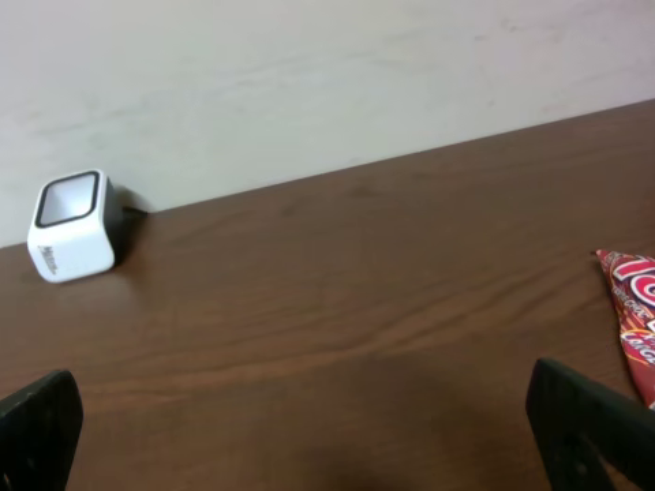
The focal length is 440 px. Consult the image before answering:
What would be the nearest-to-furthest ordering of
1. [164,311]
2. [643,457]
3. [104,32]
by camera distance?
[643,457] → [164,311] → [104,32]

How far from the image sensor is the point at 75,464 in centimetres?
28.7

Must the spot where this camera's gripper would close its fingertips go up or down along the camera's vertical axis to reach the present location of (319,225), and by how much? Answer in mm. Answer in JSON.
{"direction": "up", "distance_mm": 57}

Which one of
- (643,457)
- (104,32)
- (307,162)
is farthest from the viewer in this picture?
(307,162)

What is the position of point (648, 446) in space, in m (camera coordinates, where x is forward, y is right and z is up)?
(0.066, 0.046, -0.029)

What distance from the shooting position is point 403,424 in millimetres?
277

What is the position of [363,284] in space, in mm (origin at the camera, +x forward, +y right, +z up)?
(400, 32, -35)

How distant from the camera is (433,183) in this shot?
540 millimetres

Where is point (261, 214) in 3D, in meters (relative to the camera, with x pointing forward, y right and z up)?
(0.552, -0.084, 0.039)

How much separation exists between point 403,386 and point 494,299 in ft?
0.362

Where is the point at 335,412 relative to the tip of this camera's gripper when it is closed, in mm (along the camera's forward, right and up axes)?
(197, 12, -75)

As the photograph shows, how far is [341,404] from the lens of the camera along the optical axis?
0.972 feet

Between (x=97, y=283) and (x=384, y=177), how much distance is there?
0.368 metres

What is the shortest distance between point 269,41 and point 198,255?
26.3cm

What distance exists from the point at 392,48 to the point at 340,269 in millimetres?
294

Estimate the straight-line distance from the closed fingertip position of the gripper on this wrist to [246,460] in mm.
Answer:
207

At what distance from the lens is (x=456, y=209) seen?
479mm

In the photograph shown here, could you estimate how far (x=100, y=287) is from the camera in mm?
473

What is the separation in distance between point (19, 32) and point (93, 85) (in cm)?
8.9

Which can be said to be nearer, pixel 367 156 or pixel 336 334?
pixel 336 334

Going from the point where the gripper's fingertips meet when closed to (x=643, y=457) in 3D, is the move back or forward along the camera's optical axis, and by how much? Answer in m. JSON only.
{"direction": "back", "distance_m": 0.028}

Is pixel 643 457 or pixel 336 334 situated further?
pixel 336 334

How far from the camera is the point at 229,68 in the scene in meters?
0.520

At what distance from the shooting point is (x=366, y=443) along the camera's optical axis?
269mm

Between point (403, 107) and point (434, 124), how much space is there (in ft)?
0.170

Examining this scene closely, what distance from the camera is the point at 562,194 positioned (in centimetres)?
46.8

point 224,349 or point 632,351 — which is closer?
point 632,351
